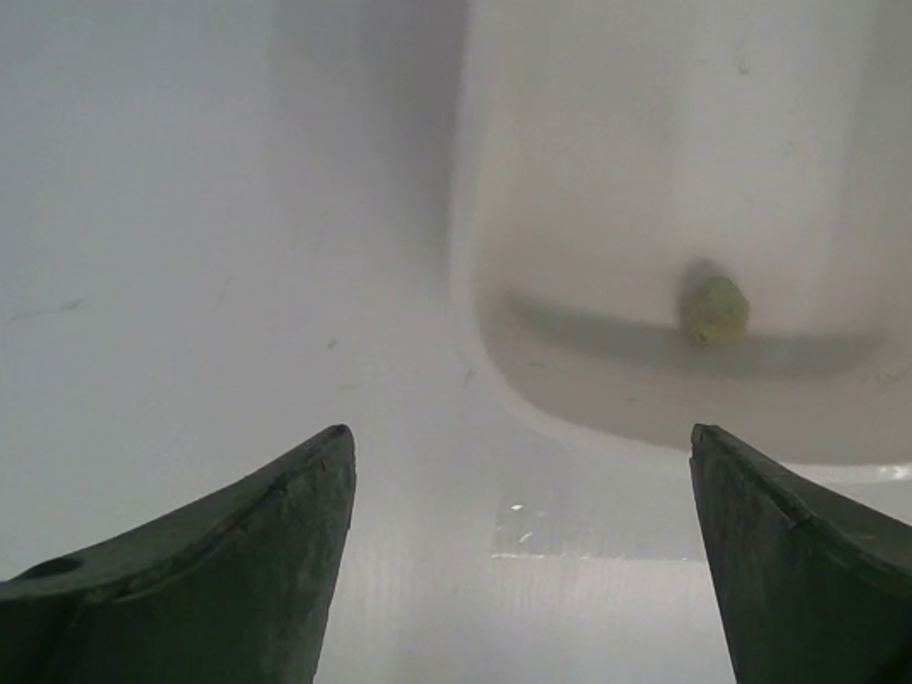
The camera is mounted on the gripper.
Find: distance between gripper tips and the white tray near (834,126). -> 28.1 centimeters
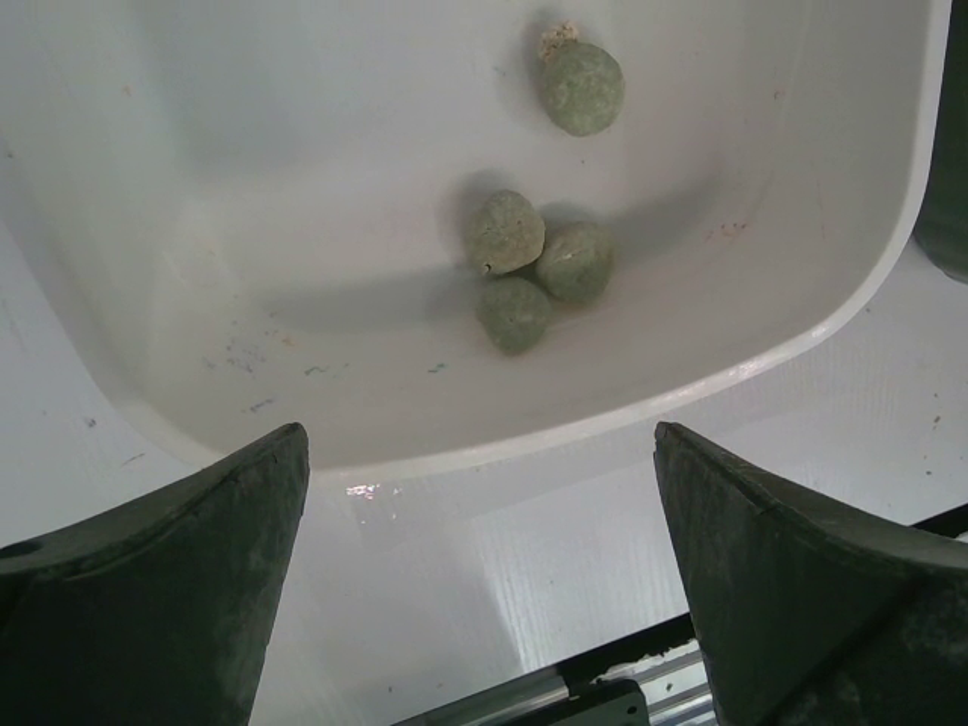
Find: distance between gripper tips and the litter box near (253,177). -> 14.5 centimeters
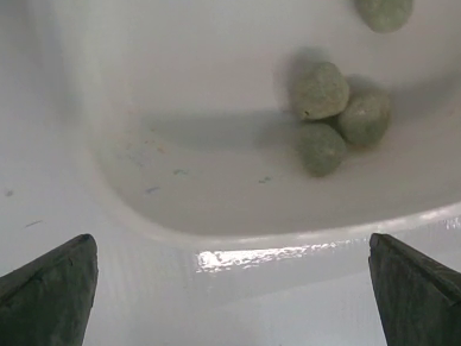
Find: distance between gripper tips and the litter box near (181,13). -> 15.3 centimeters
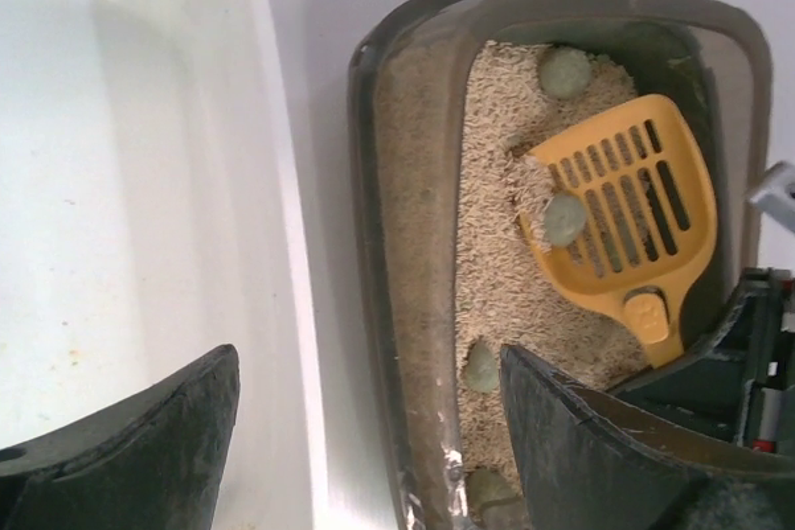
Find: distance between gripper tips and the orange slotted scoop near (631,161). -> 24.0 centimeters
